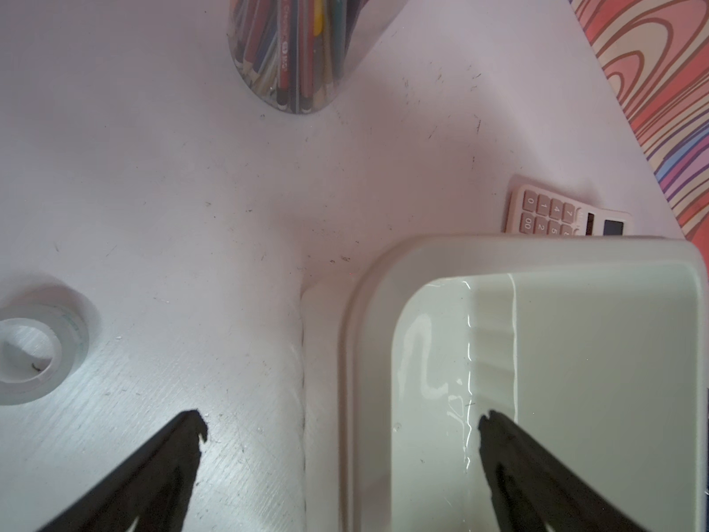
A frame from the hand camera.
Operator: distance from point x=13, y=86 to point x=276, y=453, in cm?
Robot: 26.1
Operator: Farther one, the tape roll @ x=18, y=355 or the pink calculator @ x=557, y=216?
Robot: pink calculator
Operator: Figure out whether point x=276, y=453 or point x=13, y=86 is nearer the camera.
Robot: point x=13, y=86
